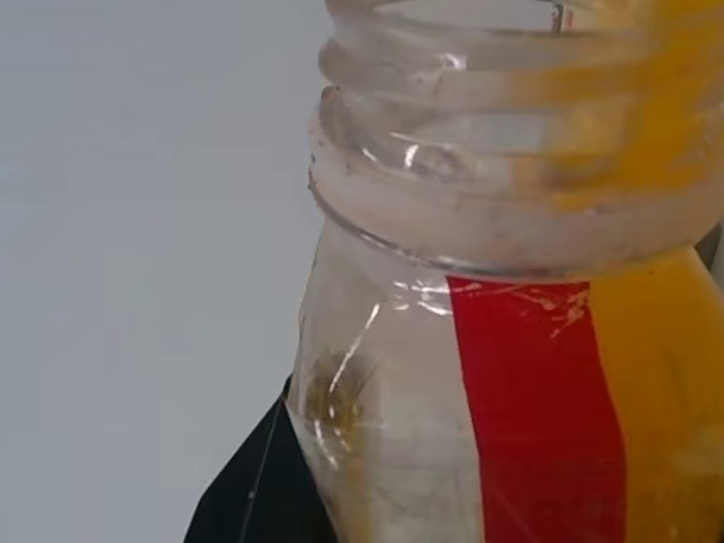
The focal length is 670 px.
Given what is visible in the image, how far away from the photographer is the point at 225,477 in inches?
3.04

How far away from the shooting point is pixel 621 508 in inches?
2.24

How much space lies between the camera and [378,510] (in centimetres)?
6.1

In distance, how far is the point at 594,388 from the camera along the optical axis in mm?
62

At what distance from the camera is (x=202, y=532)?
0.066m

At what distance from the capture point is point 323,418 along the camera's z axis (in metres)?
0.066

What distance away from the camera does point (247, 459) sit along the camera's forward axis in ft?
0.254

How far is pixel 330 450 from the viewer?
64 millimetres

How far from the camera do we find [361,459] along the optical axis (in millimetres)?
62
